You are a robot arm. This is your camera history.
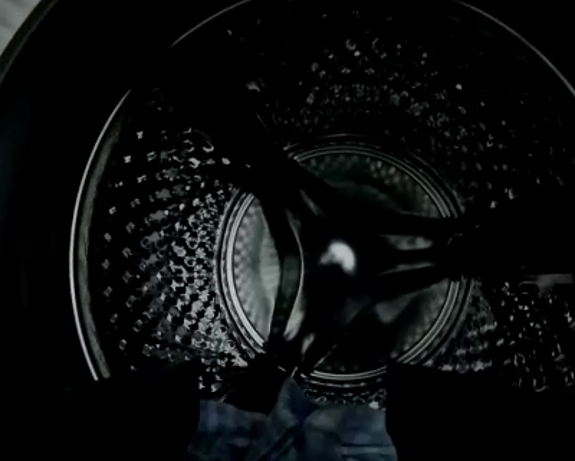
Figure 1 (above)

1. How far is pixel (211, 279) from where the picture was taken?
44.2cm
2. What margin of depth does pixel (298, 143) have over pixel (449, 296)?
15.1cm
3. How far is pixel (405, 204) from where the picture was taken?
39.7cm
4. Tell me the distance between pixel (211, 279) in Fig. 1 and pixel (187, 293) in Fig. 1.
8.4cm
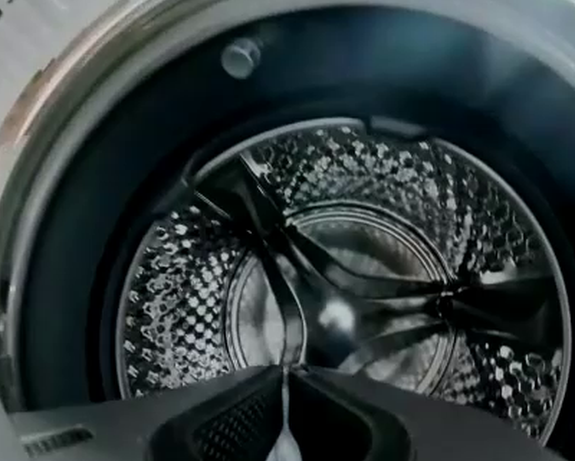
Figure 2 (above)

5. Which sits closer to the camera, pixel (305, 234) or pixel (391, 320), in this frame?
Pixel (391, 320)
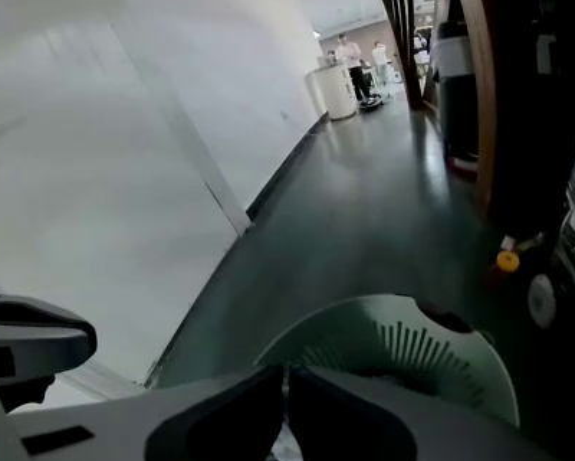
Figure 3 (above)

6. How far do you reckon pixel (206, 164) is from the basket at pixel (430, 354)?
113.6cm
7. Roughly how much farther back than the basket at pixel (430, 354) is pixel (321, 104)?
296.9cm
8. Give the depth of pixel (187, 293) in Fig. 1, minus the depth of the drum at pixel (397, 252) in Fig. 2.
-8.0cm
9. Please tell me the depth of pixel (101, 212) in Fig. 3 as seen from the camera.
61.6cm
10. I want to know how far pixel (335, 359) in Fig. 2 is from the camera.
40.0cm
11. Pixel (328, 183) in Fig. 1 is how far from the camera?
45.4cm
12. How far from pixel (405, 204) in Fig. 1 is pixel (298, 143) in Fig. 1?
26.1cm
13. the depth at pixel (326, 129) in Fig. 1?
44.1cm
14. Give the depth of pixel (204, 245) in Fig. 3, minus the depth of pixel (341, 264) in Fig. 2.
54.9cm
